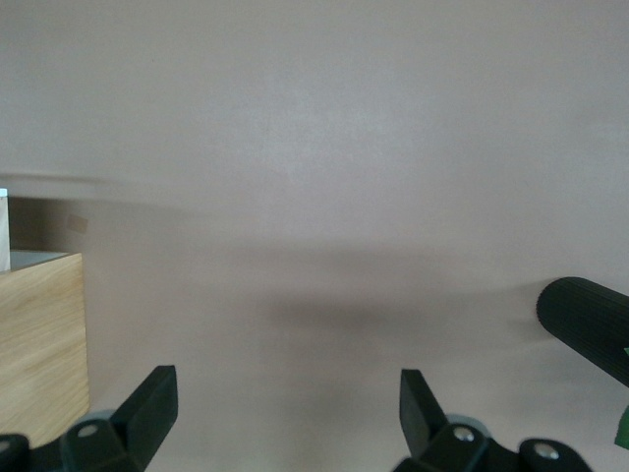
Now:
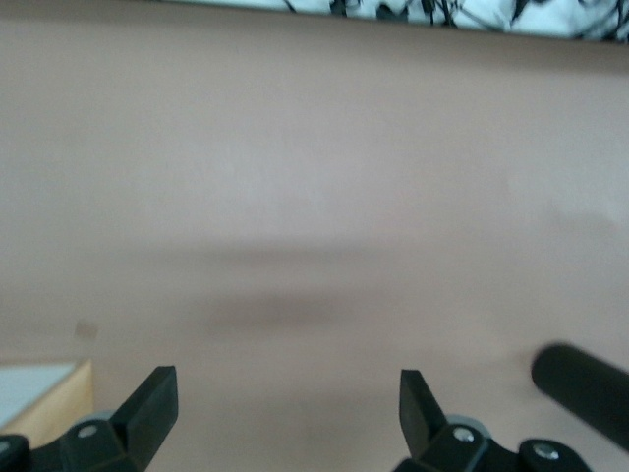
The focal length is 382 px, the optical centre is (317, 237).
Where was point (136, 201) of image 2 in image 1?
[123, 97]
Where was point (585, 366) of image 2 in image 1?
[596, 297]
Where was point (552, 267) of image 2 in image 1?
[573, 191]
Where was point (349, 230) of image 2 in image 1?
[337, 135]
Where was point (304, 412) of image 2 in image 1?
[283, 325]
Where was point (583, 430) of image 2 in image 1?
[596, 380]
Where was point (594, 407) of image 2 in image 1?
[597, 338]
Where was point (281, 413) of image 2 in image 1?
[260, 324]
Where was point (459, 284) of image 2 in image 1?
[458, 203]
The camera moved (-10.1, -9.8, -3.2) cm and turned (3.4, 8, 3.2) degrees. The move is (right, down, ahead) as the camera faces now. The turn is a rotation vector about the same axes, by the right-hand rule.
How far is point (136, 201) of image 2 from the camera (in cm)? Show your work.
In image 1: (123, 97)
Lens distortion: small
With the camera's turn undone = (123, 97) rotated by (-3.4, -8, -3.2) degrees = (47, 124)
Disparity in x = 47 - 136 = -89 px
Pixels from centre = 47 - 317 = -270 px
Depth = (focal length × move right - pixels from centre × move ahead) / disparity = (382 × (-10.1) - (-270) × (-3.2)) / (-89) = (-3858.2 - 864) / (-89) = -4722.2 / (-89) = 53.1 cm
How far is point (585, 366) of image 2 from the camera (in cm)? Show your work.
In image 1: (596, 297)
Lens distortion: small
With the camera's turn undone = (596, 297) rotated by (-3.4, -8, -3.2) degrees = (527, 301)
Disparity in y = 301 - 366 = -65 px
Pixels from centre = 301 - 237 = 64 px
Depth = (focal length × move down - pixels from centre × move ahead) / disparity = (382 × (-9.8) - 64 × (-3.2)) / (-65) = (-3743.6 - (-204.8)) / (-65) = -3538.8 / (-65) = 54.4 cm
